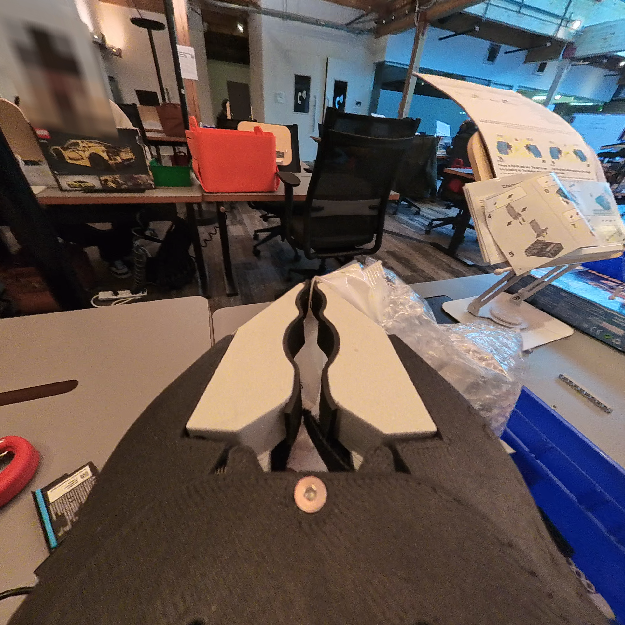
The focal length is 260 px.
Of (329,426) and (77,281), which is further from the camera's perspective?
(77,281)

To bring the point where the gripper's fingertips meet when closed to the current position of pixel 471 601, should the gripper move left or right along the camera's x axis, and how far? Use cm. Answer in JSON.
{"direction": "right", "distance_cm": 2.3}

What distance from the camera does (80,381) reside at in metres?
0.32

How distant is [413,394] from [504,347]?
0.405 feet

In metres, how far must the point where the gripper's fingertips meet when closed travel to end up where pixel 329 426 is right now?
0.09

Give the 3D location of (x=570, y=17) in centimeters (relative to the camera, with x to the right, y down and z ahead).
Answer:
(474.0, -542.8, 481.8)

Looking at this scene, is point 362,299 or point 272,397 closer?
point 272,397

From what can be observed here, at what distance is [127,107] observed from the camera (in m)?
2.66

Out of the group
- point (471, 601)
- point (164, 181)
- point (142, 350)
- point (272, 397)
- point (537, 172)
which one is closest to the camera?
point (471, 601)

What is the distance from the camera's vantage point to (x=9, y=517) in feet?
0.69

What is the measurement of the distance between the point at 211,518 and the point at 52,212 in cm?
181.7

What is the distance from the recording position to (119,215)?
130.6 cm

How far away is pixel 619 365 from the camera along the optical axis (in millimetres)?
470

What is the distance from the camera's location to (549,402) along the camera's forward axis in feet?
1.28

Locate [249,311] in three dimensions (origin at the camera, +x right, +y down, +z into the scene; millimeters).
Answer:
(-124, -3, 513)

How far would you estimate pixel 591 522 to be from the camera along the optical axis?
22.7 centimetres

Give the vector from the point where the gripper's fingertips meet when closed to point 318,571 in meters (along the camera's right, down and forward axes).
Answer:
(0.001, 0.055, -0.111)

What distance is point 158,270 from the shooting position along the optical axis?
1.72 metres

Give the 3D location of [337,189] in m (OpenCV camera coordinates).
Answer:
(0.120, -0.591, 1.265)

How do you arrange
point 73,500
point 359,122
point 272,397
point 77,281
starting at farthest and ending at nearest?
point 359,122, point 77,281, point 73,500, point 272,397

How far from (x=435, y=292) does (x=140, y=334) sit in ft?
2.00

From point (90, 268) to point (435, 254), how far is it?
9.687 feet

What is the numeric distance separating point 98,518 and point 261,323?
0.215 feet

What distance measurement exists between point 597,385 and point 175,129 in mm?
4006

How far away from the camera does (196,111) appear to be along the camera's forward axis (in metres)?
4.99

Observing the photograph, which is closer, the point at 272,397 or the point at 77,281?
the point at 272,397

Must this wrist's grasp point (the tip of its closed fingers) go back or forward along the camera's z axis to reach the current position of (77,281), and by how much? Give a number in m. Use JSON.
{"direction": "forward", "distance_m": 0.362}
